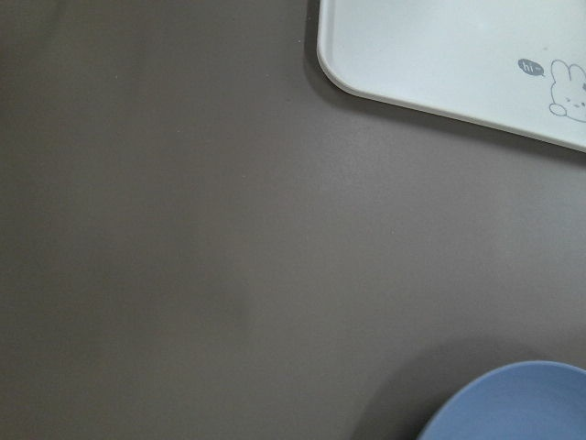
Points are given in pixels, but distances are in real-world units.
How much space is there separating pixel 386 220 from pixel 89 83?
21.1cm

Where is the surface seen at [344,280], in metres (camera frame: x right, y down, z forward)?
(0.033, 0.037, 0.273)

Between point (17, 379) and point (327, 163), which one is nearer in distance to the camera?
point (17, 379)

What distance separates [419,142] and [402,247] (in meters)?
0.09

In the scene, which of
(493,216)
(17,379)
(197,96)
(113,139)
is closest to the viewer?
(17,379)

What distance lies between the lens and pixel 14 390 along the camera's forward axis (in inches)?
8.22

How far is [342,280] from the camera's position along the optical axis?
0.27 m

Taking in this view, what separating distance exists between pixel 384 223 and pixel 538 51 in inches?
9.66

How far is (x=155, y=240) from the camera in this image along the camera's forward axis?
248 millimetres

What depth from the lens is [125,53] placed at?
27.7 centimetres

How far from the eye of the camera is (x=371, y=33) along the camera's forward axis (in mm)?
338

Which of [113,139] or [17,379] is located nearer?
[17,379]

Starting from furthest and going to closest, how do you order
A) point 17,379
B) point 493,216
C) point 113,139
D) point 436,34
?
point 436,34 → point 493,216 → point 113,139 → point 17,379

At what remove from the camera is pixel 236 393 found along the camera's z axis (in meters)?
0.24

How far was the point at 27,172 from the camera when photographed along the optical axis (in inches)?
9.43

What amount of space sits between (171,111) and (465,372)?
25.5 cm

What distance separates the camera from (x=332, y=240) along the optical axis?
279 millimetres

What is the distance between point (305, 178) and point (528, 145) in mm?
201

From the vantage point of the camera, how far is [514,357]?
0.29 meters

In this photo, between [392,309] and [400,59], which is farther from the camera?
[400,59]

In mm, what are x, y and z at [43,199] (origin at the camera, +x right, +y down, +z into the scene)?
(-140, -13, 238)

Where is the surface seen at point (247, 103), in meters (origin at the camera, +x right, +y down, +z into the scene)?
(-0.031, -0.082, 0.291)

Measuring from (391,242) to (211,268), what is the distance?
12.3 centimetres
